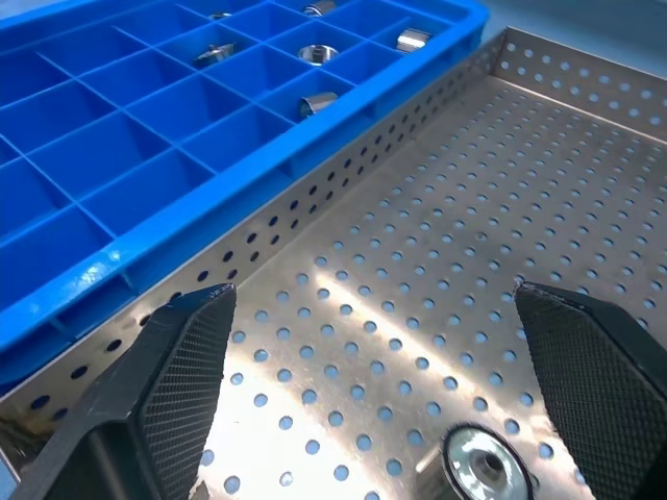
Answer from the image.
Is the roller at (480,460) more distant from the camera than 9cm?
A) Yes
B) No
A)
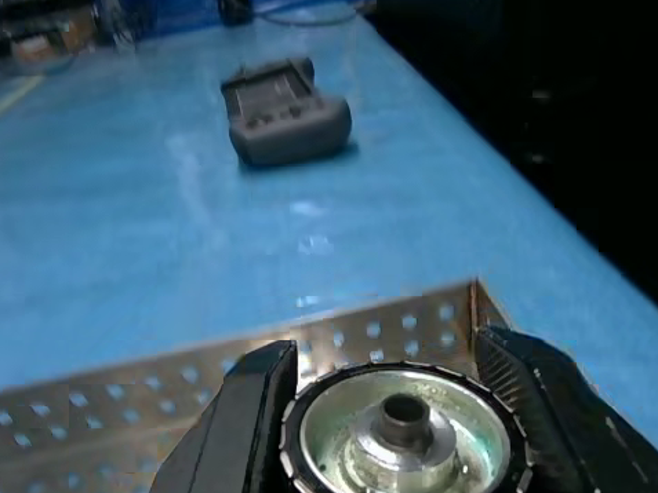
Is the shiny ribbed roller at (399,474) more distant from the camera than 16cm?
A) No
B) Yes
A)
